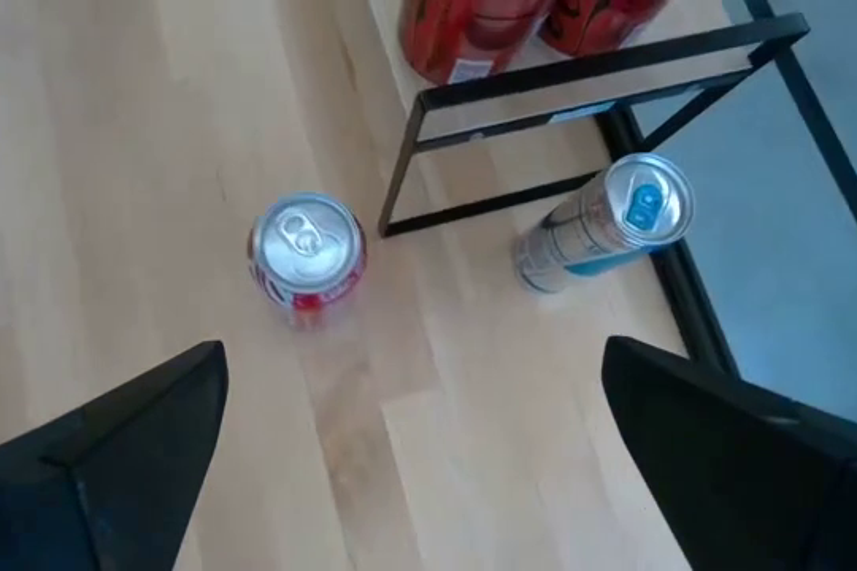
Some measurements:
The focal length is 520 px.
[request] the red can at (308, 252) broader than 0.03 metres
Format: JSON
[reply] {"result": true}
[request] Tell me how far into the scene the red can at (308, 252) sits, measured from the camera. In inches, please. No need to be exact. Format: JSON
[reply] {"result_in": 10}
